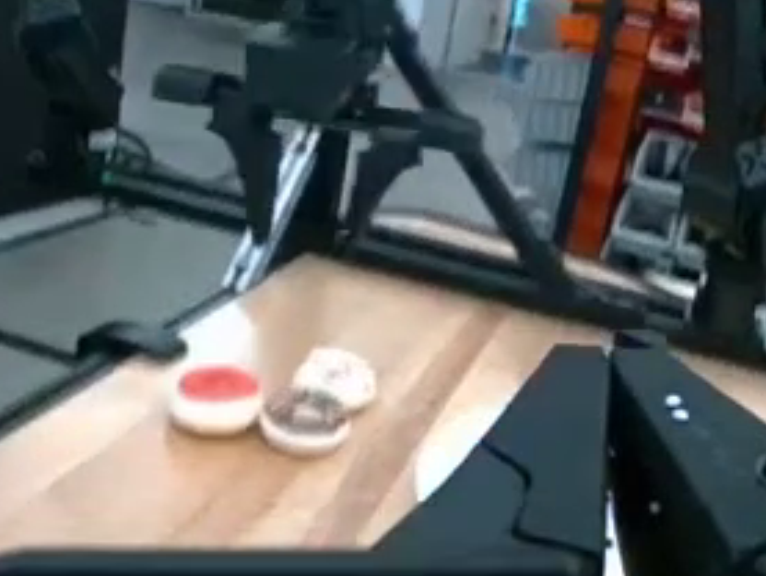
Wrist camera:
How wide does the hand have to open to take the donut at column 214, row 400?
A. 47 mm
B. 98 mm
Answer:
A
Camera-to-donut at column 214, row 400 range?
A. 482 mm
B. 854 mm
C. 1515 mm
D. 2687 mm
Answer:
A
